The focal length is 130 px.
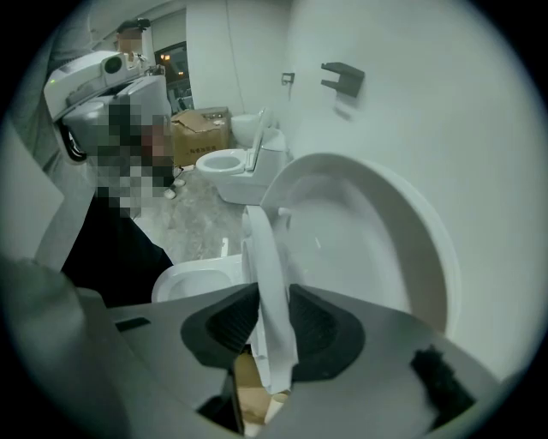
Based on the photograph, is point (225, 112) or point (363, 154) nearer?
point (363, 154)

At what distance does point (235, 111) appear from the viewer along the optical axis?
5.927 feet

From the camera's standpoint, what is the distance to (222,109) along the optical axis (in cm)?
162.0

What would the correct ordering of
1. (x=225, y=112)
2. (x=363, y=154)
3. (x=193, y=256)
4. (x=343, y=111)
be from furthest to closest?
1. (x=225, y=112)
2. (x=193, y=256)
3. (x=343, y=111)
4. (x=363, y=154)

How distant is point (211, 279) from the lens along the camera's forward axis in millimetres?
509

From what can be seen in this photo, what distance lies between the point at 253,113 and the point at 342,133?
2.17 m

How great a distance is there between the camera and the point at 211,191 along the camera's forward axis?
1273 mm

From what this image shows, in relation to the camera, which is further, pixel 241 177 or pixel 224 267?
pixel 241 177

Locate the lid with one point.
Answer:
(369, 249)

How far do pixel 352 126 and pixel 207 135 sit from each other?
1.58 metres

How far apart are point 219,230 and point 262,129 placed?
0.83m

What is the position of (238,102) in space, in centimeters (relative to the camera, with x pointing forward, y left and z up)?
(169.5, 63.4, 197.6)

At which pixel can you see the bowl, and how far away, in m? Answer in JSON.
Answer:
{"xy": [189, 279], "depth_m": 0.489}

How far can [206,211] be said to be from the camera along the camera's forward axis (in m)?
1.14

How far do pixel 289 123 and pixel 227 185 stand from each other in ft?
2.82

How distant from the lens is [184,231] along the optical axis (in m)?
1.00

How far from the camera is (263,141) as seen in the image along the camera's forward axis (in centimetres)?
76.5

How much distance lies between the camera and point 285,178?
169 mm

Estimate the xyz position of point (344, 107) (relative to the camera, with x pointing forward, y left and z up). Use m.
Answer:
(0.374, -0.267, 0.435)

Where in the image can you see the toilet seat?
(259, 258)
